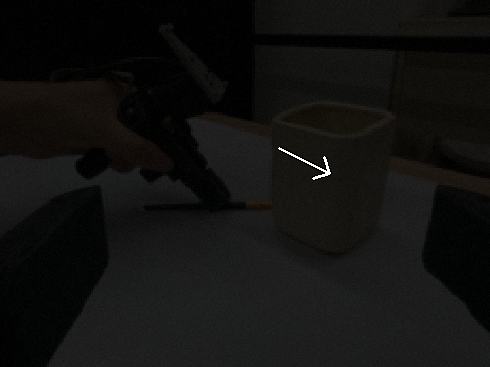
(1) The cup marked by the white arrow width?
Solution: Roughly 9.5cm.
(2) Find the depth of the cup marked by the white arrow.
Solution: Roughly 25.0cm.
